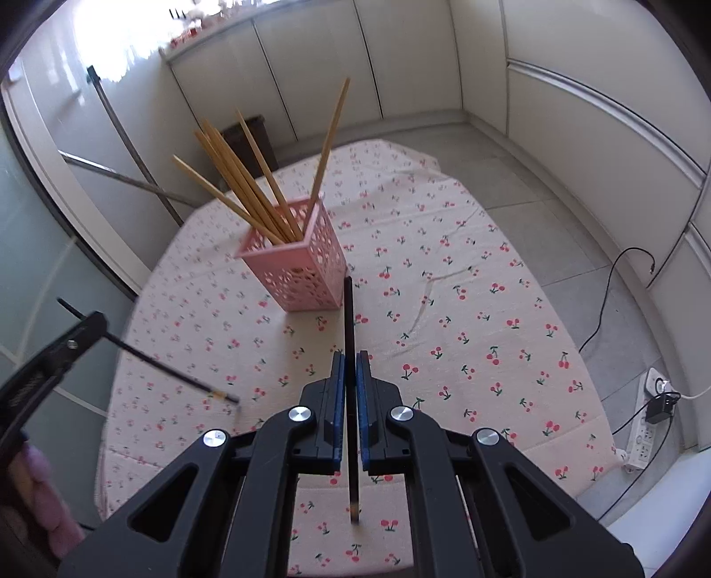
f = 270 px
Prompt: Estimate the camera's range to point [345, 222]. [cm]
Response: 37.4 centimeters from the camera.

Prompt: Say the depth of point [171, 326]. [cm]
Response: I'd estimate 34.3 centimeters.

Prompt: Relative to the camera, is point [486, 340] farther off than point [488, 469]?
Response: Yes

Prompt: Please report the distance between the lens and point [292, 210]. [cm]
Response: Maybe 26.8 centimeters.

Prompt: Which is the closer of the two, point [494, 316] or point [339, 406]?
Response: The nearer one is point [339, 406].

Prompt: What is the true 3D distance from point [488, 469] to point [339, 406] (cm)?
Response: Around 4.9 centimeters.

